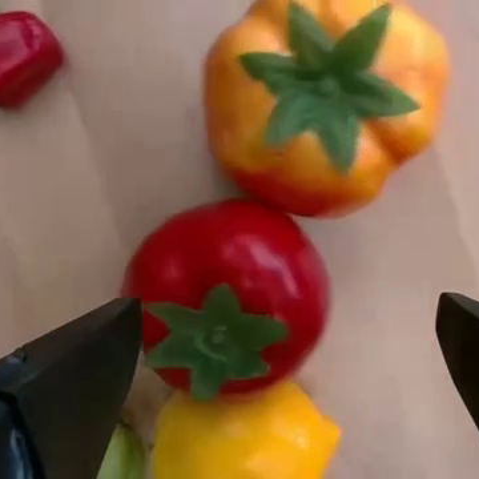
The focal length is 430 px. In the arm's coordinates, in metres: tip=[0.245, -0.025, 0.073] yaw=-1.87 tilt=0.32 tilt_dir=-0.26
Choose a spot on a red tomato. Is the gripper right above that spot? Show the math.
Red tomato: at (222, 300)
Spot straight below the gripper: (283, 299)
Gap right in the picture ≈ -0.018 m
Gap up in the picture ≈ 0.001 m
Picture right, in the arm's axes = (cos(yaw), sin(yaw)) = (cos(-1.87), sin(-1.87)) = (-0.295, -0.956)
Picture up, in the arm's axes = (-sin(yaw), cos(yaw)) = (0.956, -0.295)
Move = gap right × picture right + gap up × picture up = -0.018 × (-0.295, -0.956) + 0.001 × (0.956, -0.295) = (0.006, 0.017) m
Target = tip + move = (0.245, -0.025) + (0.006, 0.017) = (0.251, -0.008) m
Length of the move = √(0.006² + 0.017²) = 0.018 m
Lined up (within 0.02 m)? 0.018 < 0.02, so yes
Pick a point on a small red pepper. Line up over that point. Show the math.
Small red pepper: at (4, 56)
Spot straight below the gripper: (283, 299)
Gap right in the picture ≈ -0.101 m
Gap up in the picture ≈ 0.084 m
Picture right, in the arm's axes = (cos(yaw), sin(yaw)) = (cos(-1.87), sin(-1.87)) = (-0.295, -0.956)
Picture up, in the arm's axes = (-sin(yaw), cos(yaw)) = (0.956, -0.295)
Move = gap right × picture right + gap up × picture up = -0.101 × (-0.295, -0.956) + 0.084 × (0.956, -0.295) = (0.110, 0.072) m
Target = tip + move = (0.245, -0.025) + (0.110, 0.072) = (0.355, 0.047) m
Length of the move = √(0.110² + 0.072²) = 0.131 m
Lined up to begin with (within 0.02 m)? 0.131 ≥ 0.02, so no
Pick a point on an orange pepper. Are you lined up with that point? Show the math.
Orange pepper: at (323, 99)
Spot straight below the gripper: (283, 299)
Gap right in the picture ≈ 0.011 m
Gap up in the picture ≈ 0.059 m
Picture right, in the arm's axes = (cos(yaw), sin(yaw)) = (cos(-1.87), sin(-1.87)) = (-0.295, -0.956)
Picture up, in the arm's axes = (-sin(yaw), cos(yaw)) = (0.956, -0.295)
Move = gap right × picture right + gap up × picture up = 0.011 × (-0.295, -0.956) + 0.059 × (0.956, -0.295) = (0.053, -0.028) m
Target = tip + move = (0.245, -0.025) + (0.053, -0.028) = (0.298, -0.053) m
Length of the move = √(0.053² + (-0.028)²) = 0.060 m
Lined up (within 0.02 m)? 0.060 ≥ 0.02, so no
